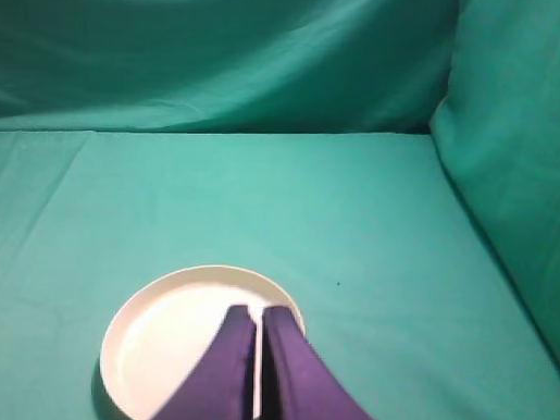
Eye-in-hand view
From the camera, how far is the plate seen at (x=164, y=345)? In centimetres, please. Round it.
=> 51
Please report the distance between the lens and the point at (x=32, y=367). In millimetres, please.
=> 492
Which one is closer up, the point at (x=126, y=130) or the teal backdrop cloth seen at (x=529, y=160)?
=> teal backdrop cloth seen at (x=529, y=160)
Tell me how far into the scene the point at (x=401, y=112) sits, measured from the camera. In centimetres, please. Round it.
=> 80
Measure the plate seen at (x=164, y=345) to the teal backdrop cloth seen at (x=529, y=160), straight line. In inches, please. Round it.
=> 15
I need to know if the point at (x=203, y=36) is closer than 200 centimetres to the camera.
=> Yes.
